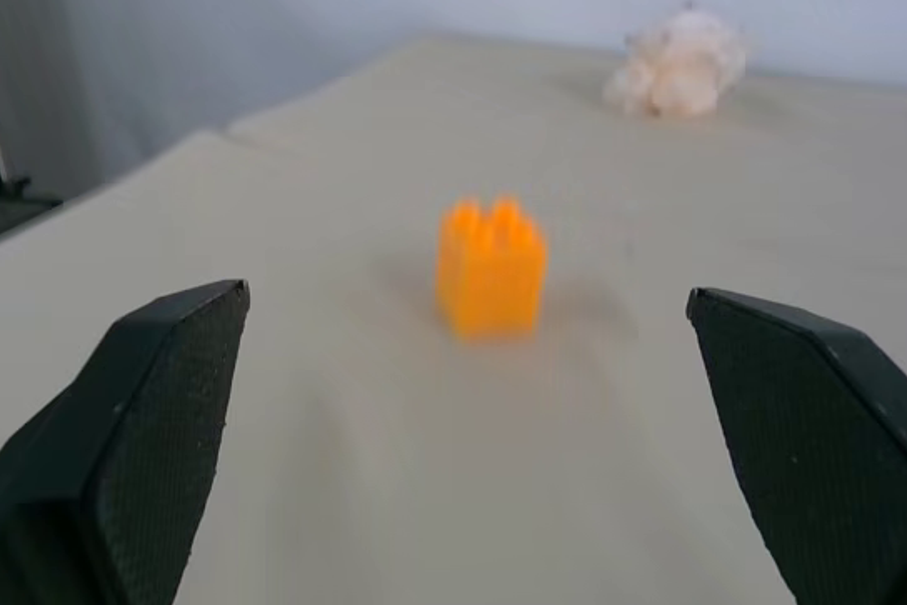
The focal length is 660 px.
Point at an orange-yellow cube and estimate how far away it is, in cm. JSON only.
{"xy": [489, 269], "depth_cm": 22.6}
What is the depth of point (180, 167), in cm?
35.0
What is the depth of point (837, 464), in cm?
6.9
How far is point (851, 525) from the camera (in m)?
0.067
